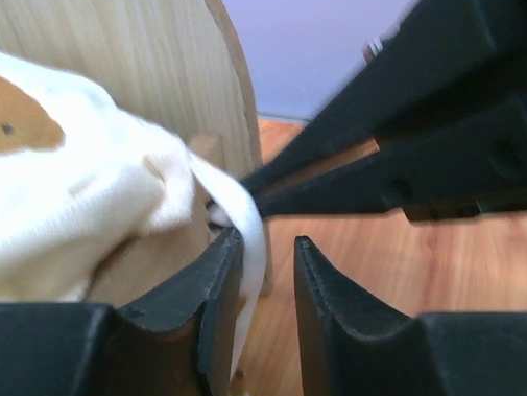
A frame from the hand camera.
**Question:** Relative to my fingertips, how far to the side is the arched plywood headboard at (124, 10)?
Options: 2.5 in left | 2.5 in right
**Answer:** 2.5 in left

**Question:** By how much should the gripper move forward to bring its tips level with the arched plywood headboard?
Options: 7.0 in | 3.6 in | 13.9 in | 27.4 in
**Answer:** 3.6 in

